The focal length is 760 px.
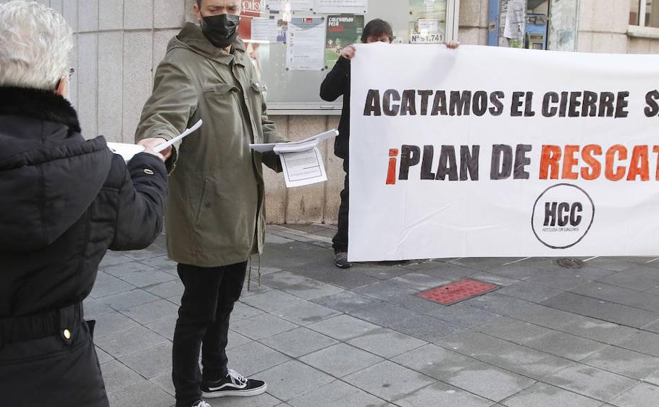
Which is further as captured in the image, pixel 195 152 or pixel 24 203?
pixel 195 152

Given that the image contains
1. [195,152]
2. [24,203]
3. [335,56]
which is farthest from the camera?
[335,56]

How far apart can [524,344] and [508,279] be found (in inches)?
59.8

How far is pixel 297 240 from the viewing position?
748 cm

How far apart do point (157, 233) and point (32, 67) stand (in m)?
0.55

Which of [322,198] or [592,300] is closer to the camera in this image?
[592,300]

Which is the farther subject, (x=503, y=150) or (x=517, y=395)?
(x=503, y=150)

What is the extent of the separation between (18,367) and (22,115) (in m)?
0.59

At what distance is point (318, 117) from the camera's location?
26.1 ft

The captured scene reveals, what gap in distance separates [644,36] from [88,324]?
329 inches

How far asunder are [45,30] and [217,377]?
7.74ft

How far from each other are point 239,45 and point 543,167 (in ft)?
7.93

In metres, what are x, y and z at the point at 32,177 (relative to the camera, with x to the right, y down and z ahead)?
(-0.66, -0.06, 1.68)

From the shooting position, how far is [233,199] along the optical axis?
338 cm

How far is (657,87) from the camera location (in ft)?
16.9

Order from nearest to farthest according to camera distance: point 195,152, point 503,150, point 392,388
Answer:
point 195,152 < point 392,388 < point 503,150

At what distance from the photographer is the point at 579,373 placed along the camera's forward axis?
417cm

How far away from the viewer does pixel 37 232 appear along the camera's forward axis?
1694 millimetres

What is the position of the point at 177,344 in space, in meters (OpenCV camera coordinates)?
(-0.69, 0.63, 3.42)

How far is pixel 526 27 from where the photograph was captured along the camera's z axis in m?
7.57

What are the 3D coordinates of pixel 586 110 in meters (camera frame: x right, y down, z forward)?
(1.69, -0.61, 5.08)

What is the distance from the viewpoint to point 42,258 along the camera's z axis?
178 cm

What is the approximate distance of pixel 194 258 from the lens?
10.8 ft
